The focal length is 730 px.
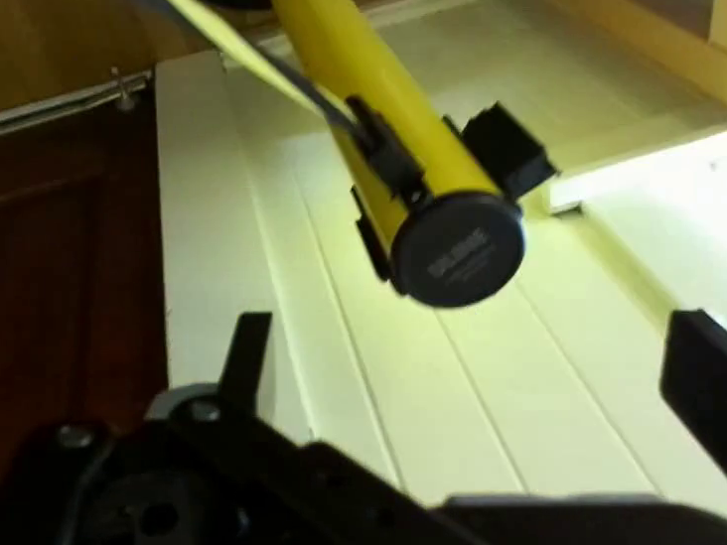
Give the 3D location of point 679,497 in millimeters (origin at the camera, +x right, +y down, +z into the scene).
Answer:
(211, 150, 502)

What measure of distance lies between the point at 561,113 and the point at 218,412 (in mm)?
879

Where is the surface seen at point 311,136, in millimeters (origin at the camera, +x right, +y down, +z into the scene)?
(-70, -182, 963)

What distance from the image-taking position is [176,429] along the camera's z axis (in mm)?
111

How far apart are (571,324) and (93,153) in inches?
30.70

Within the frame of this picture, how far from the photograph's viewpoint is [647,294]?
65.3cm

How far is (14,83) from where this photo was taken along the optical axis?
1.183 meters

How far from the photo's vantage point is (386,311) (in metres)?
0.683

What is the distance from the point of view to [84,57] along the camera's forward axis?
3.911 feet

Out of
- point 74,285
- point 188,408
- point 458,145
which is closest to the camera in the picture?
point 188,408

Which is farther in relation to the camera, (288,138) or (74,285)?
(288,138)

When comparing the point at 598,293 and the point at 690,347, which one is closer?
the point at 690,347

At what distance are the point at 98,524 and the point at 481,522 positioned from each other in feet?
0.166

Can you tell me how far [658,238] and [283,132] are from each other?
0.501m

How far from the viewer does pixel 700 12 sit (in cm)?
92.3

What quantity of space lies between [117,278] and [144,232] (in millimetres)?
86

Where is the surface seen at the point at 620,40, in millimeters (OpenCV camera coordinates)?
(361, -328, 1033)

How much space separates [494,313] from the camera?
0.662 metres

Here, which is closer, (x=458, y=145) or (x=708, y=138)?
(x=458, y=145)

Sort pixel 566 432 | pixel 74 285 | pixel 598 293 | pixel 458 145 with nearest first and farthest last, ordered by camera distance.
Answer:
pixel 458 145 → pixel 566 432 → pixel 598 293 → pixel 74 285

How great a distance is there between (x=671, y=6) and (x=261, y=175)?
0.576 meters

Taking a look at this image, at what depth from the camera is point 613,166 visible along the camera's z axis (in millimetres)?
753

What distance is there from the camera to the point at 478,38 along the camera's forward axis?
113.5cm
